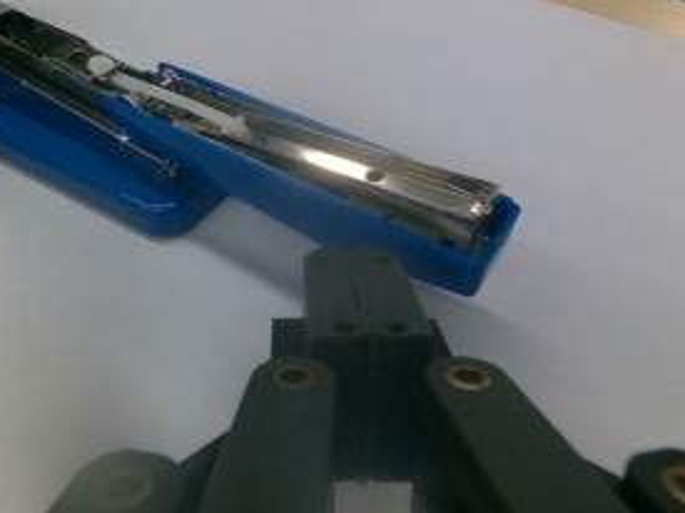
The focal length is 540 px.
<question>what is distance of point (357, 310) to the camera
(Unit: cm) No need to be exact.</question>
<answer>8 cm</answer>
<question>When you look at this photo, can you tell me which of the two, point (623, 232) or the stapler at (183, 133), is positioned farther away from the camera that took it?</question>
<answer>point (623, 232)</answer>
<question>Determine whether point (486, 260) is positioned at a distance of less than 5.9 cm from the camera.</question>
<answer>no</answer>
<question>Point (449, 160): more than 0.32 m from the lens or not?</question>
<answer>no</answer>
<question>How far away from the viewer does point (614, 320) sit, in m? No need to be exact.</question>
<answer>0.15 m</answer>
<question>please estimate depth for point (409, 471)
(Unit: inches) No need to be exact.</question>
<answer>3 in</answer>
